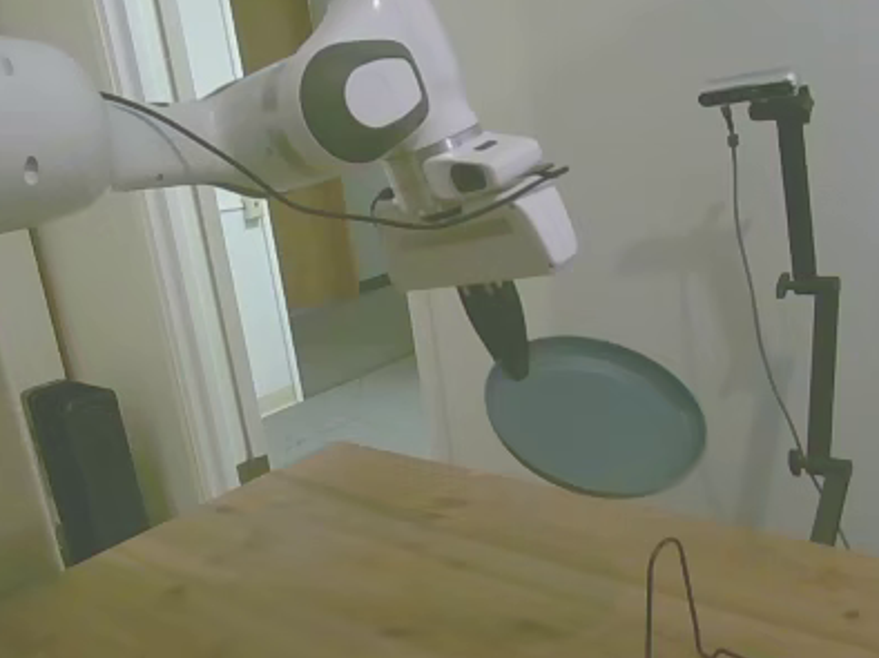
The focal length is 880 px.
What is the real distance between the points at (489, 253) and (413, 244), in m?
0.09
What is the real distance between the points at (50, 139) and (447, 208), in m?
0.32
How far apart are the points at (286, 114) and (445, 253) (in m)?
0.20
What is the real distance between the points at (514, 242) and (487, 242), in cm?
2.8
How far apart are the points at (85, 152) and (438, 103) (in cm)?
28.3
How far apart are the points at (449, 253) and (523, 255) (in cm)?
8.1
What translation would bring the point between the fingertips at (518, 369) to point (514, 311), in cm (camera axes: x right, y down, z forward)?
-0.6, -5.1, -2.9
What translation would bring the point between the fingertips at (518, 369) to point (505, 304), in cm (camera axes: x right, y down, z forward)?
-1.4, -5.7, -4.0
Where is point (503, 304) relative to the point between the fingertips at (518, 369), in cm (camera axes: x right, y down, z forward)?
-1.6, -5.7, -4.2
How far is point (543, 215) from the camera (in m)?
0.67
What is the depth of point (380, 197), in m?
0.79
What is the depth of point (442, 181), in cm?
68.7
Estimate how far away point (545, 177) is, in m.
0.69
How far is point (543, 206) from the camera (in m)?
0.68
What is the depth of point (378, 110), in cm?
62.1
